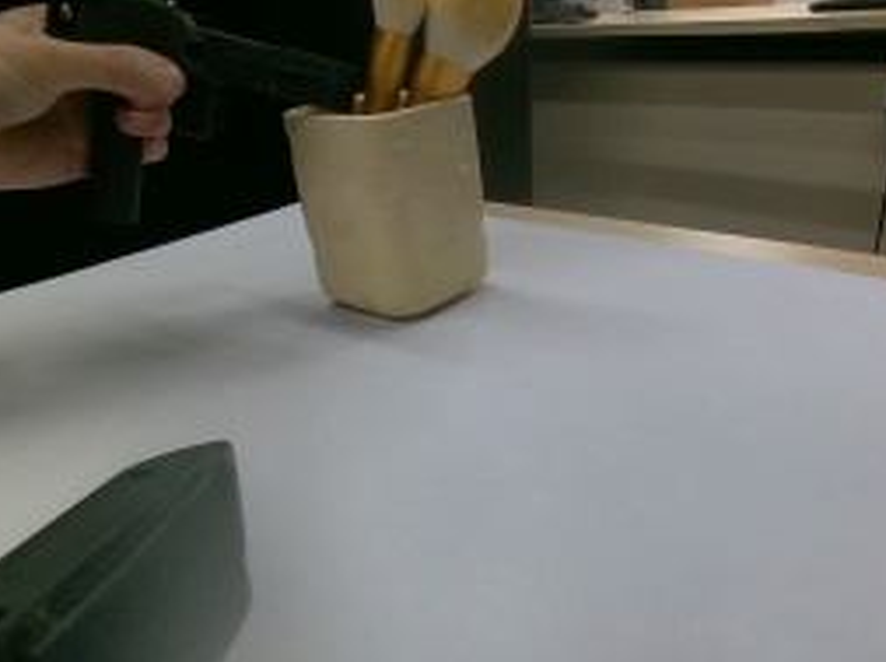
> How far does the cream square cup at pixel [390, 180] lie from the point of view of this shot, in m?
Approximately 0.380 m
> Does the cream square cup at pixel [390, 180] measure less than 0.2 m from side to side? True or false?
True
